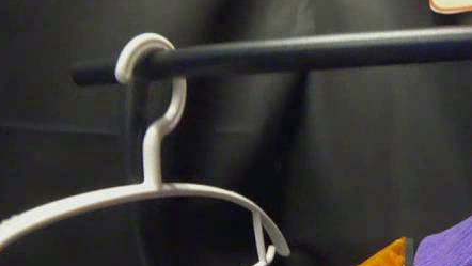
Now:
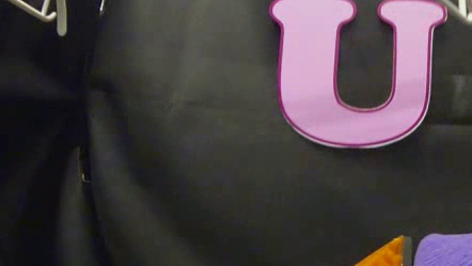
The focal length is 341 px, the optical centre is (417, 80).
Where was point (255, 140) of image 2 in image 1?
out of view
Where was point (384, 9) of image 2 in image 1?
out of view
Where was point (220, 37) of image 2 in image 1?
[435, 191]
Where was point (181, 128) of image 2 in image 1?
out of view
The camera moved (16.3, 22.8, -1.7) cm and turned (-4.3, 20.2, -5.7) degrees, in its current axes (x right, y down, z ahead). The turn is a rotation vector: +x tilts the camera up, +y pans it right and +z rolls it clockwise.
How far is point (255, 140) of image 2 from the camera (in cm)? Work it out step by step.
Same point in image 1: out of view, so can't triangulate
Depth ≈ 49.0 cm
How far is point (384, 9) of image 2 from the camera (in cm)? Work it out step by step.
Same point in image 1: out of view, so can't triangulate
Depth ≈ 58.5 cm
